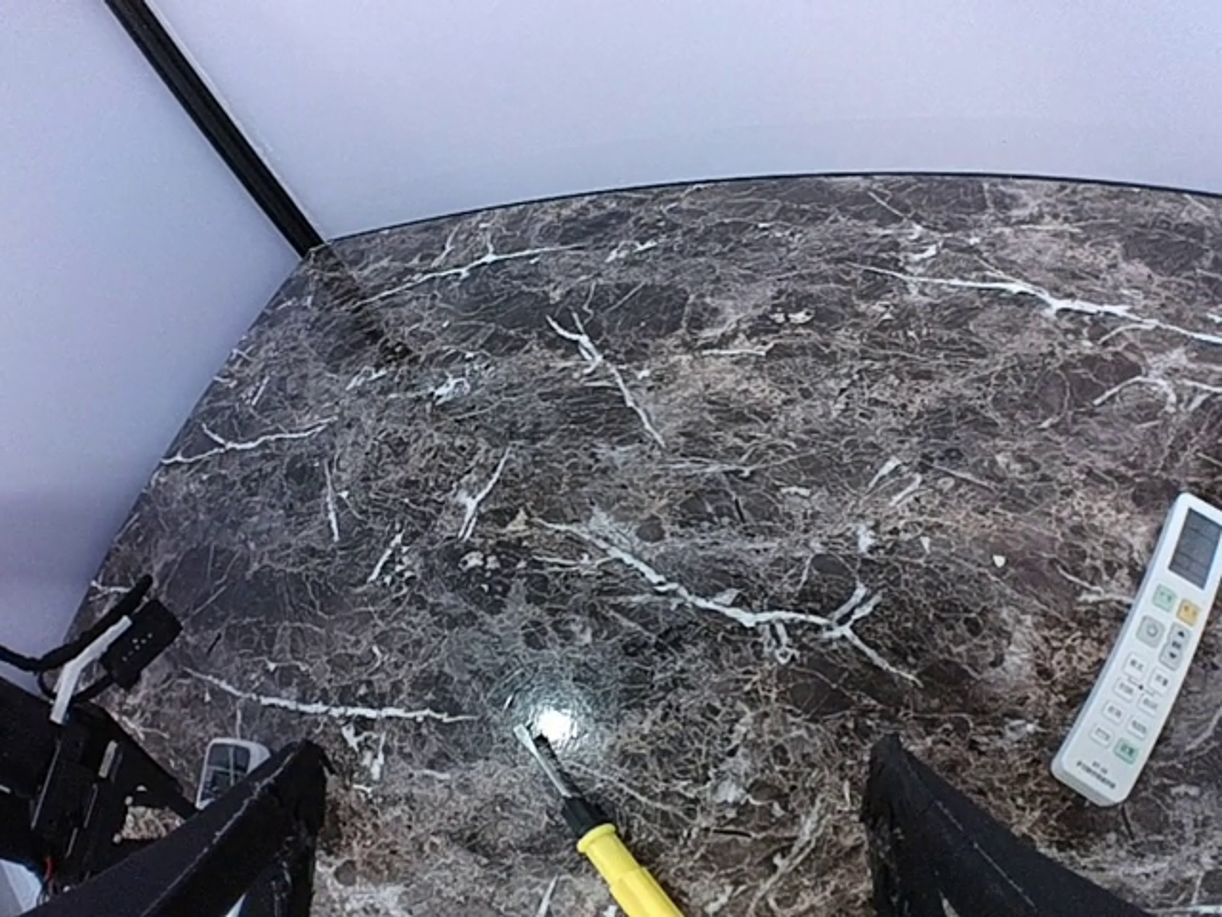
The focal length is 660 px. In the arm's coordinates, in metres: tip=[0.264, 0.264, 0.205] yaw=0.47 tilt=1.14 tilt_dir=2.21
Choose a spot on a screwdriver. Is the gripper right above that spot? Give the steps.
Screwdriver: pixel (638, 893)
Going straight down, the gripper lands at: (757, 849)
Offset right in the picture ≈ -0.048 m
Offset up in the picture ≈ -0.016 m
Picture right, in the arm's axes = (cos(yaw), sin(yaw)) = (cos(0.47), sin(0.47)) = (0.892, 0.453)
Picture up, in the arm's axes = (-sin(yaw), cos(yaw)) = (-0.453, 0.892)
Move = offset right * picture right + offset up * picture up = -0.048 * (0.892, 0.453) + (-0.016) * (-0.453, 0.892) = (-0.036, -0.036) m
Target = tip + move = (0.264, 0.264) + (-0.036, -0.036) = (0.228, 0.228) m
Distance to move = sqrt((-0.036)^2 + (-0.036)^2) = 0.051 m
Lined up (within 0.02 m)? 0.051 >= 0.02, so no
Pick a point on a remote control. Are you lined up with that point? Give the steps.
Remote control: pixel (1100, 759)
Going straight down, the gripper lands at: (757, 849)
Offset right in the picture ≈ 0.149 m
Offset up in the picture ≈ 0.005 m
Picture right, in the arm's axes = (cos(yaw), sin(yaw)) = (cos(0.47), sin(0.47)) = (0.892, 0.453)
Picture up, in the arm's axes = (-sin(yaw), cos(yaw)) = (-0.453, 0.892)
Move = offset right * picture right + offset up * picture up = 0.149 * (0.892, 0.453) + 0.005 * (-0.453, 0.892) = (0.131, 0.072) m
Target = tip + move = (0.264, 0.264) + (0.131, 0.072) = (0.395, 0.336) m
Distance to move = sqrt(0.131^2 + 0.072^2) = 0.149 m
Lined up (within 0.02 m)? 0.149 >= 0.02, so no
